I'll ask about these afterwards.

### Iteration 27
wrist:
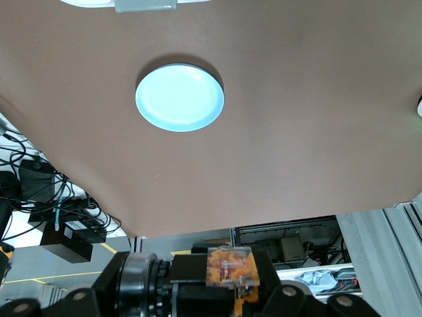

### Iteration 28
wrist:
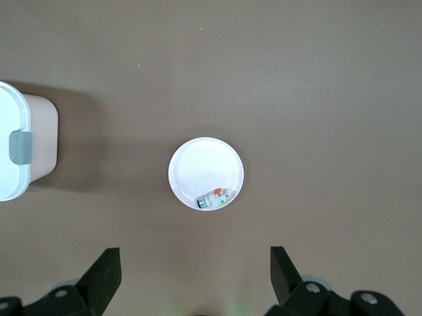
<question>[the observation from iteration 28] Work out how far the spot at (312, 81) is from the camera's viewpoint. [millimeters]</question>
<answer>~591 mm.</answer>
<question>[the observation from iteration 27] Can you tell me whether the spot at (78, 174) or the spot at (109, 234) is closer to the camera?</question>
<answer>The spot at (78, 174).</answer>
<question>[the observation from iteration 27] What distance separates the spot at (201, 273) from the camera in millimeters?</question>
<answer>~126 mm.</answer>
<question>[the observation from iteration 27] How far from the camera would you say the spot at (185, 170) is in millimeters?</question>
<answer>~856 mm.</answer>
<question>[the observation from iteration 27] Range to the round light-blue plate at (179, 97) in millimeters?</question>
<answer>~609 mm.</answer>
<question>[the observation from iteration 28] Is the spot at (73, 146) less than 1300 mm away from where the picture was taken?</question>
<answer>Yes.</answer>
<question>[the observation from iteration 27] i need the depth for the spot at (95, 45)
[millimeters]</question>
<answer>~503 mm.</answer>
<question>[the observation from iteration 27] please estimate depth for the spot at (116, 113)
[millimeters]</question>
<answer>~643 mm.</answer>
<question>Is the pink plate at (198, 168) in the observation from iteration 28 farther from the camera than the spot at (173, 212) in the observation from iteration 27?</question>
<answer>No.</answer>
